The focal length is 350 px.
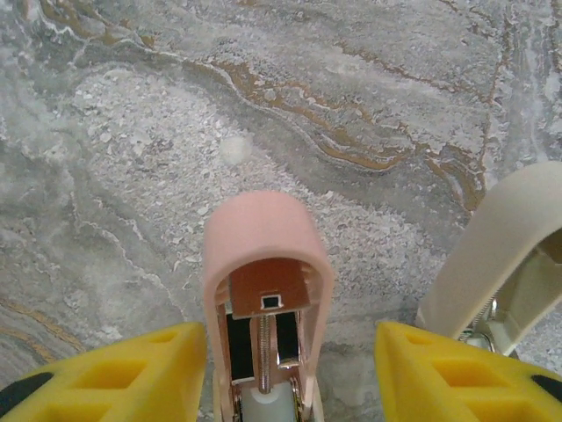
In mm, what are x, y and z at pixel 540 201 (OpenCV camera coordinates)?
(48, -2, 65)

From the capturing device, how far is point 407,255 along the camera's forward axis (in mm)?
128

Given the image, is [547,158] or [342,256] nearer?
[342,256]

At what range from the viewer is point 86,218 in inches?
4.59

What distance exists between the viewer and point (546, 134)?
0.15m

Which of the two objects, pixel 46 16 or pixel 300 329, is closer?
pixel 300 329

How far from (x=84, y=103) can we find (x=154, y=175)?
0.132ft

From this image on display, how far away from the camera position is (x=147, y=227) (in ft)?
0.39

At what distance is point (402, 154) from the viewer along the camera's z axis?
141 millimetres

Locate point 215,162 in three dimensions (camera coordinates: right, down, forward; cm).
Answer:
(-2.6, -1.8, 12.9)

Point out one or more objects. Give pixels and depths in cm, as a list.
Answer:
- pink stapler (263, 237): 5.3 cm

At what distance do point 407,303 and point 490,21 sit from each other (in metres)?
0.15

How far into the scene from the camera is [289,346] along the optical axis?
76 millimetres

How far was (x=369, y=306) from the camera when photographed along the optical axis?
120mm

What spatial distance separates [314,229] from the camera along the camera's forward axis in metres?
0.06

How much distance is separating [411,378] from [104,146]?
122 millimetres

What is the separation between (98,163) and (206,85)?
51 millimetres

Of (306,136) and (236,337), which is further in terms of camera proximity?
(306,136)
